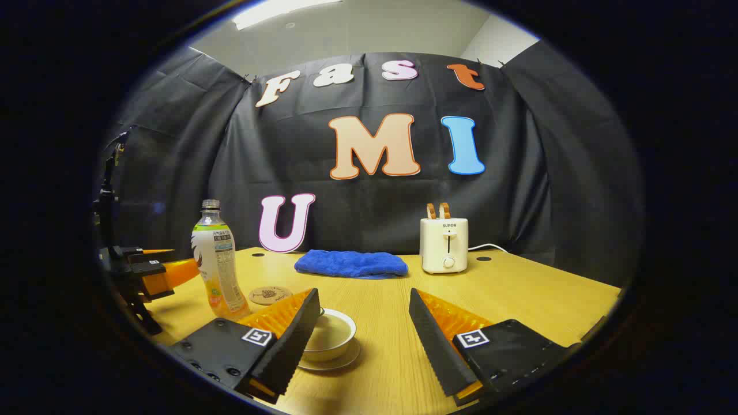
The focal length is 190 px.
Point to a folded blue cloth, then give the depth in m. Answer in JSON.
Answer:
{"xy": [352, 264], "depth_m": 0.513}

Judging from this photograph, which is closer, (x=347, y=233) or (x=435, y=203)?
(x=435, y=203)

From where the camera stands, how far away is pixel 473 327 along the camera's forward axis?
0.076 m

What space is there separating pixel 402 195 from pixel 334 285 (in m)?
0.463

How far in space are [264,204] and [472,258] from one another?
93.4 centimetres

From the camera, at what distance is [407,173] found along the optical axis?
2.327 feet

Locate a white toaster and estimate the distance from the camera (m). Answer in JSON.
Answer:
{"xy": [444, 245], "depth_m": 0.445}

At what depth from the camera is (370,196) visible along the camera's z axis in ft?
2.421

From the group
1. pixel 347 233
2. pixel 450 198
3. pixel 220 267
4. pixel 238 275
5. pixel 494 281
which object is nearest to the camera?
pixel 220 267

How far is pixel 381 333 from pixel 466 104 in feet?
3.359

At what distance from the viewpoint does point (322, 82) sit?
2.612ft

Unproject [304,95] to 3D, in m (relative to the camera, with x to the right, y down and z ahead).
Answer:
(-0.364, -0.735, 0.789)

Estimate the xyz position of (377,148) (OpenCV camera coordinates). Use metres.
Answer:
(0.031, -0.301, 0.726)

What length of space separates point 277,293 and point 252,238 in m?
0.616

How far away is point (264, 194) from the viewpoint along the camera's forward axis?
789 mm

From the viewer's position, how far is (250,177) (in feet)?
2.623

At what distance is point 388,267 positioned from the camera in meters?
0.468

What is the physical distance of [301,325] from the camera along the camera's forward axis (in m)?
0.091

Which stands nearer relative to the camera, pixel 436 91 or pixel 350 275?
pixel 350 275

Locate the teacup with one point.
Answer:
[331, 336]
